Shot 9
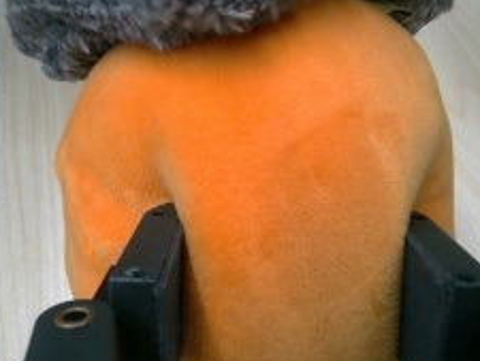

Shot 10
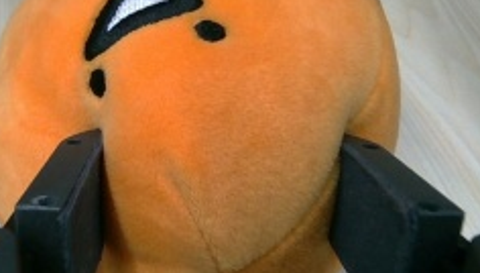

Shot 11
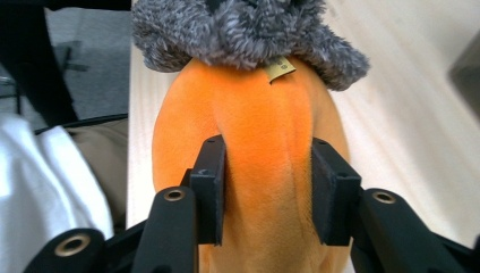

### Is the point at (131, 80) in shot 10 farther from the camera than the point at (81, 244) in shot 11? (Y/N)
Y

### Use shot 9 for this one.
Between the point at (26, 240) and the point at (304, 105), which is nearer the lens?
the point at (304, 105)

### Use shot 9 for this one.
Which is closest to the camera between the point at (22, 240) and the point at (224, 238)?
the point at (224, 238)

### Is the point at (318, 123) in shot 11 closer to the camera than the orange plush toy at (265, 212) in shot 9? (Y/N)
N

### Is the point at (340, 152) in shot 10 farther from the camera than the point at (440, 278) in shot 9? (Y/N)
Y

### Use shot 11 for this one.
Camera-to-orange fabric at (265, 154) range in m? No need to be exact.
0.09 m

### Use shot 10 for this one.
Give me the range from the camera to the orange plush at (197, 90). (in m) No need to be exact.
0.08 m

